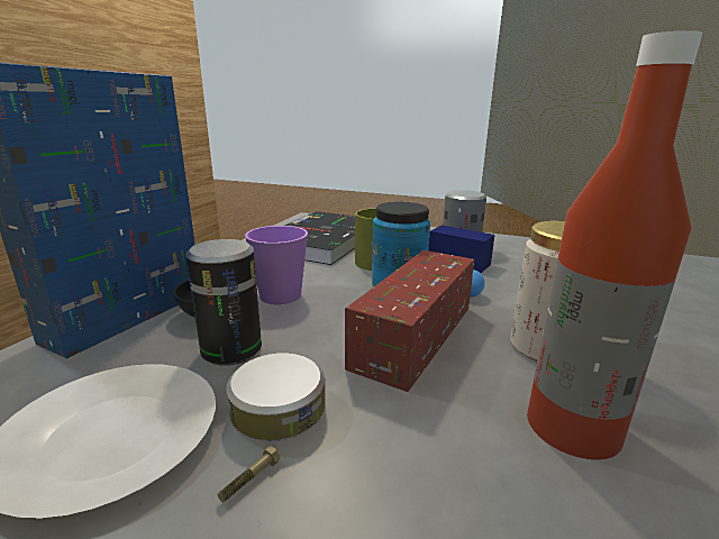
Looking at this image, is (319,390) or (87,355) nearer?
(319,390)

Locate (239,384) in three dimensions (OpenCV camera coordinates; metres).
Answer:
(-0.102, 0.098, 0.357)

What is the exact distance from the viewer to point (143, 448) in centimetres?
33.0

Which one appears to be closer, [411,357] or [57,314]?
[411,357]

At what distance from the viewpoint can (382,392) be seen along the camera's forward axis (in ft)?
1.327

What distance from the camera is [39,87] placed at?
38.4 cm

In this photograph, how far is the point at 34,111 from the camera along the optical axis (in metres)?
0.384

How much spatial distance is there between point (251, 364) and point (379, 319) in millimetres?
125

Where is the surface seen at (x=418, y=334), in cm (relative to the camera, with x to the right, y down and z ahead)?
(5.6, 6.1, 39.7)

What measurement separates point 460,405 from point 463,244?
14.30 inches

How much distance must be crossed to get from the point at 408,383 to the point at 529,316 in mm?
153

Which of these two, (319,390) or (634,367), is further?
(319,390)

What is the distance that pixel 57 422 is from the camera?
35.3cm

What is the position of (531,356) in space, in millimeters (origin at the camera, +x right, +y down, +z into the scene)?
(187, 94, 453)

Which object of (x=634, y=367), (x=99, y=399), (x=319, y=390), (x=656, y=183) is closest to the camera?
(x=656, y=183)

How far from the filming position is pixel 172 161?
20.59 inches

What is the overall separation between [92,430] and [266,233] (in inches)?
12.96

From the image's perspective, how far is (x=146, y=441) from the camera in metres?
0.337

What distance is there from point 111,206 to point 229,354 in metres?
0.214

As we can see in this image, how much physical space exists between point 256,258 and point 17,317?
1.666ft

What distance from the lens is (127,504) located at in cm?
28.8

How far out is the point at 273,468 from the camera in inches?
12.53

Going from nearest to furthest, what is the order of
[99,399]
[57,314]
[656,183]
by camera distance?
[656,183] → [99,399] → [57,314]
